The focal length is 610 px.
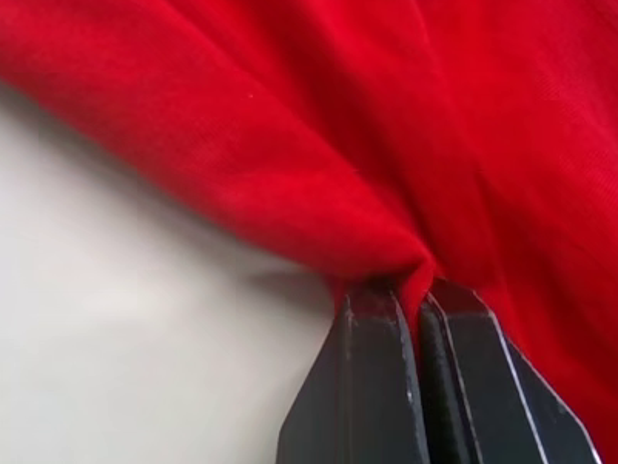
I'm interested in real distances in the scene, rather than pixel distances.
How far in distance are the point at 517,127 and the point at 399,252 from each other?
0.04m

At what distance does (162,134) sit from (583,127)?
0.07 metres

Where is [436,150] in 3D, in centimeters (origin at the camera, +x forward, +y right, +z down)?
(9.7, 2.1, -1.3)

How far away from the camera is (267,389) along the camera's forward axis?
9.1 centimetres

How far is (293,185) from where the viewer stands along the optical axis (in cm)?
8.8

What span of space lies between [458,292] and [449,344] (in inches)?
0.42

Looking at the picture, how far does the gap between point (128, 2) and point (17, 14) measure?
0.050ft

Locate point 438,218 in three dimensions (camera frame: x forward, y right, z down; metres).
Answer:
(0.096, 0.021, -0.002)

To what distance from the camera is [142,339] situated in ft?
0.29

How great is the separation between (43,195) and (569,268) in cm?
8.1

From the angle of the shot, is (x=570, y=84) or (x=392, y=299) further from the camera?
(x=570, y=84)

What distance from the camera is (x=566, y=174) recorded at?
97 mm

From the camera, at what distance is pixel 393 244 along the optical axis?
0.09 meters

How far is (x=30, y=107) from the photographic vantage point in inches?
3.67

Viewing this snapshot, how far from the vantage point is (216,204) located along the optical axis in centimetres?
8.6

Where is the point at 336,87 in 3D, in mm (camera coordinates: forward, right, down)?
(99, 5, -24)

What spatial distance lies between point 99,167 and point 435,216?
52 millimetres

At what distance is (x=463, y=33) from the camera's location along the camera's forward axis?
115mm

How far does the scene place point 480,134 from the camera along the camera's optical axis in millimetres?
102
